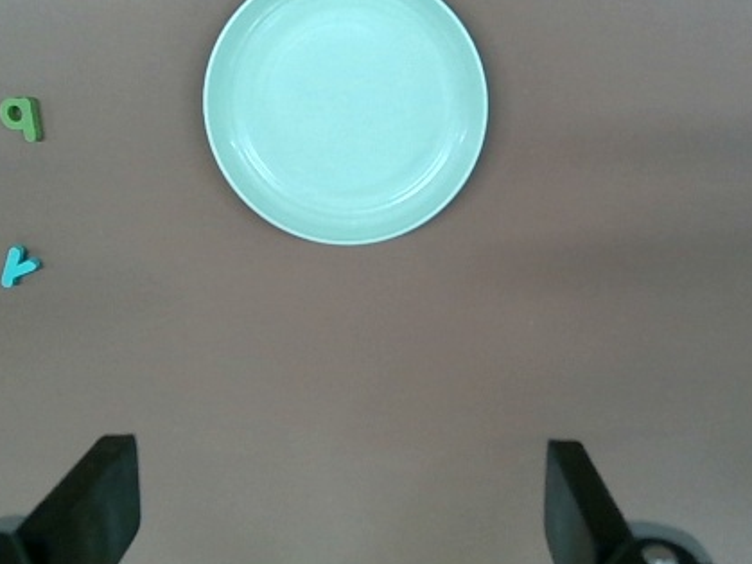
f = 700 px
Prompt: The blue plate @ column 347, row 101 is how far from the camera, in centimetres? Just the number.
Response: 50.5

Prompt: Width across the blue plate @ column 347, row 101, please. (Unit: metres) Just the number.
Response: 0.198

